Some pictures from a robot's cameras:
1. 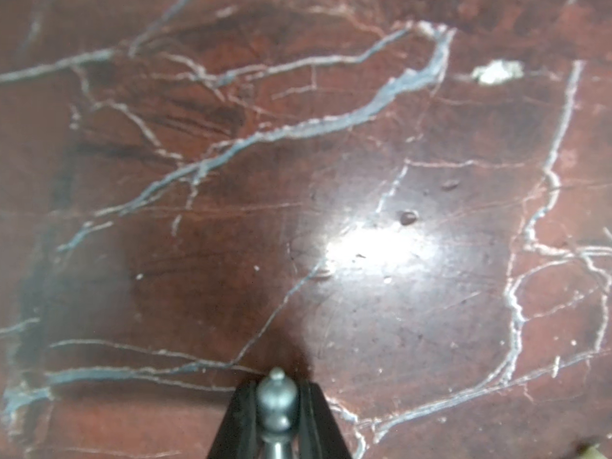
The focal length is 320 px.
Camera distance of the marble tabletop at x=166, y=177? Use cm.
6.5 cm
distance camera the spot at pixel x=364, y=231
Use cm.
8.1 cm
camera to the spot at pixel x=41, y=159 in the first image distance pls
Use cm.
5.8 cm
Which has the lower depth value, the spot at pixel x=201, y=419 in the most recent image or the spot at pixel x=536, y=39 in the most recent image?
The spot at pixel x=536, y=39 in the most recent image
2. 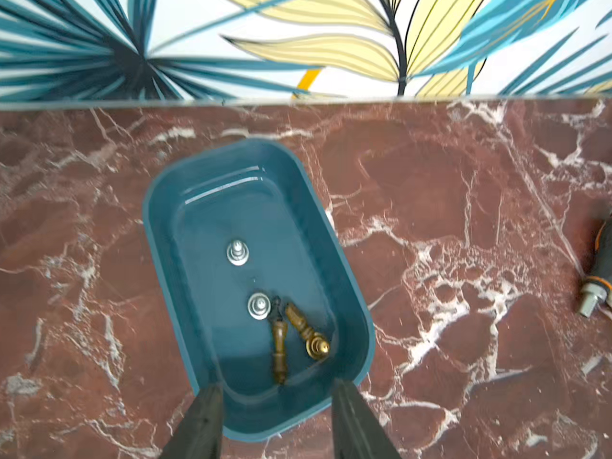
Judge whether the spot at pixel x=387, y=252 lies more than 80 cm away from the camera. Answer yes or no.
No
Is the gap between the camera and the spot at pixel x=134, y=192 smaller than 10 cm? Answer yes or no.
No
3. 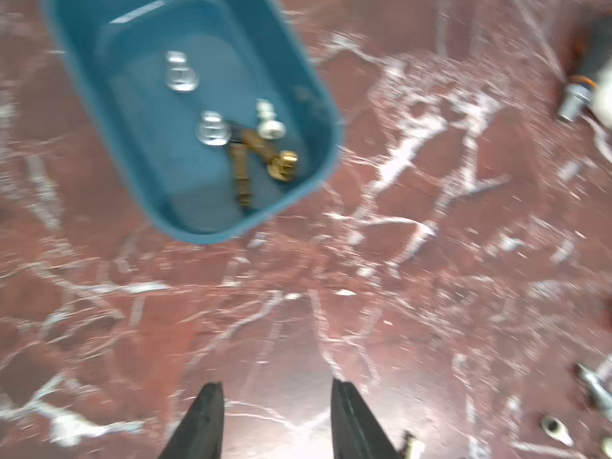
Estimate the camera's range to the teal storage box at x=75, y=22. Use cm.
24.6 cm
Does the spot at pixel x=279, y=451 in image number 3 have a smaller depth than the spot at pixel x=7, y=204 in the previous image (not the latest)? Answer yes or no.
Yes
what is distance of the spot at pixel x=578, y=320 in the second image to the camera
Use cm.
42.4 cm
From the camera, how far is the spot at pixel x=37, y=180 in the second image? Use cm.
33.7 cm
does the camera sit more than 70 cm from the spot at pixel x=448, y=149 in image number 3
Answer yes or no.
No
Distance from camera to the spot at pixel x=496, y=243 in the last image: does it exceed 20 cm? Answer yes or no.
Yes
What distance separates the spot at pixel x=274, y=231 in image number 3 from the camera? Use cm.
29.9 cm
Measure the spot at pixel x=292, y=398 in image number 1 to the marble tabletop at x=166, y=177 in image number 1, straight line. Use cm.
6.4 cm
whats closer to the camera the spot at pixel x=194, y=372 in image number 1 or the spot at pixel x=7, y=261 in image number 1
The spot at pixel x=7, y=261 in image number 1
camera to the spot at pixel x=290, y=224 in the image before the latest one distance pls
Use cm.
37.8 cm
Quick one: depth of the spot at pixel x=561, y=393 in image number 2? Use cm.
39.4 cm
